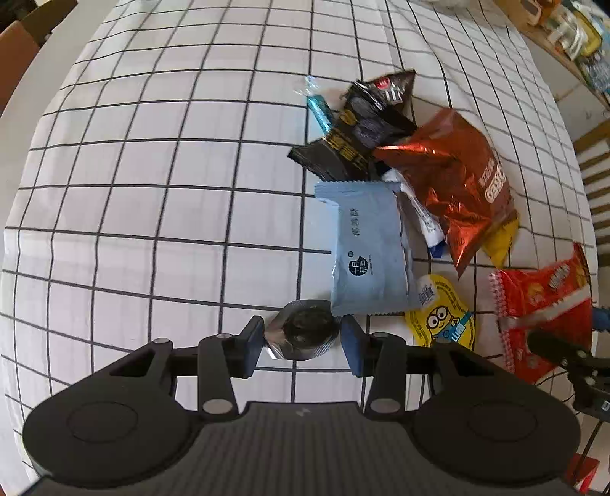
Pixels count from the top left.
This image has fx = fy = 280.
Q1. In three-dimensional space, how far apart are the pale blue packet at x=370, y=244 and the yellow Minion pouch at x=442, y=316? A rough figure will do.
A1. roughly 0.08 metres

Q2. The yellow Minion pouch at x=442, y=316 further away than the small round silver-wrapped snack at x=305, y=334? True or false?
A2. true

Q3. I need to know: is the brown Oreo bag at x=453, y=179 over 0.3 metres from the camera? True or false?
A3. false

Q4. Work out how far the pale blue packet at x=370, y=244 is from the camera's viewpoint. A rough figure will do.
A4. roughly 0.17 metres

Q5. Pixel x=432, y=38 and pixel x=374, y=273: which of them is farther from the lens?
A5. pixel x=432, y=38

